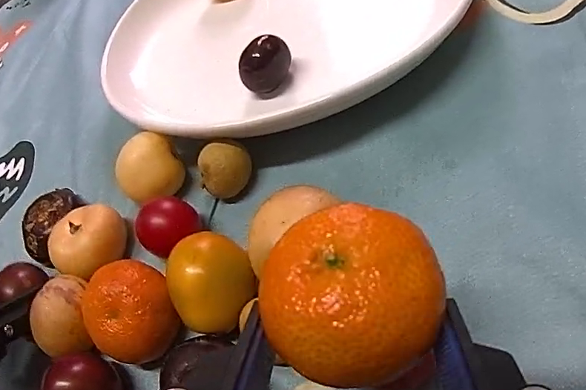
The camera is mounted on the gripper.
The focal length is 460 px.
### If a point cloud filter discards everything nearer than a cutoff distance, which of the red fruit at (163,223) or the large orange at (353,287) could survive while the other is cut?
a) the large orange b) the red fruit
b

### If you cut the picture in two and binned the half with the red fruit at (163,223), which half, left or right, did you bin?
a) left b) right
a

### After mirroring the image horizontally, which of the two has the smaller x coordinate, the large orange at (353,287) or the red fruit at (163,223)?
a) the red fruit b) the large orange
b

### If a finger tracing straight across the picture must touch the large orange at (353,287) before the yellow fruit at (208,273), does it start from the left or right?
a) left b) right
b

